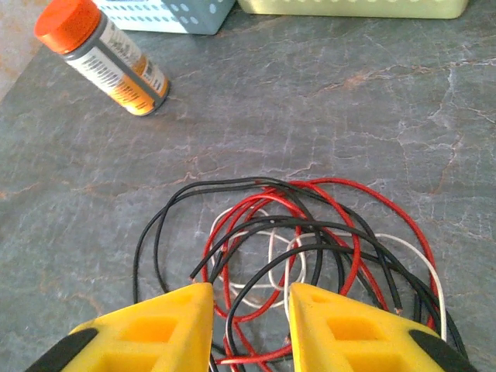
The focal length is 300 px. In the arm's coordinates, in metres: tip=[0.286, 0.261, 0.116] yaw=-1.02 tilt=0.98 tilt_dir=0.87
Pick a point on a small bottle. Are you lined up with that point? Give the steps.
Small bottle: at (73, 27)
Going straight down, the gripper lands at: (325, 313)
Gap right in the picture ≈ -0.141 m
Gap up in the picture ≈ 0.196 m
Picture right, in the arm's axes = (cos(yaw), sin(yaw)) = (cos(-1.02), sin(-1.02)) = (0.523, -0.852)
Picture up, in the arm's axes = (-sin(yaw), cos(yaw)) = (0.852, 0.523)
Move = gap right × picture right + gap up × picture up = -0.141 × (0.523, -0.852) + 0.196 × (0.852, 0.523) = (0.093, 0.223) m
Target = tip + move = (0.286, 0.261) + (0.093, 0.223) = (0.379, 0.484) m
Length of the move = √(0.093² + 0.223²) = 0.242 m
Lined up (within 0.02 m)? 0.242 ≥ 0.02, so no
